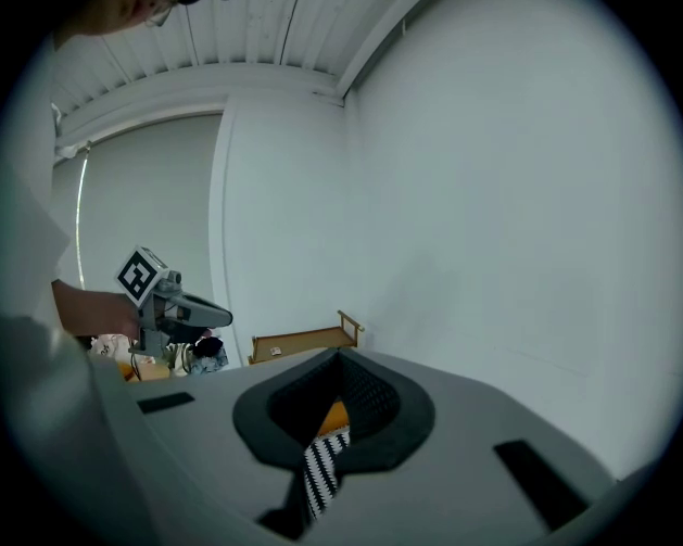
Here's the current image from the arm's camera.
How far apart, point to point, are the point at (366,164) and the point at (377,179)? Use cm. Reply in plain English. Answer: 23.9 cm
Measure the straight-line distance from the point at (376,189) to the point at (285,266). Use cm. Reply in plain English. Answer: About 90.8 cm, straight-line.
checking depth order, the point at (467,267) or the point at (285,266) nearer the camera? Reply in plain English. Answer: Closer: the point at (467,267)
Give me the depth of the point at (376,189). Use cm. Reply in plain English. Answer: It's 106.4 cm away.
Checking: how far is the point at (207,258) from my camera right now? Use cm. Reply in plain English. Answer: The camera is 113.1 cm from the point at (207,258).
How far does the point at (377,179) lie from the point of view of this shot? Use cm. Reply in plain English. Answer: The depth is 104.3 cm.
How far is the point at (366,164) from where the picture was taken? Use cm. Reply in plain English. Answer: 115.2 cm.
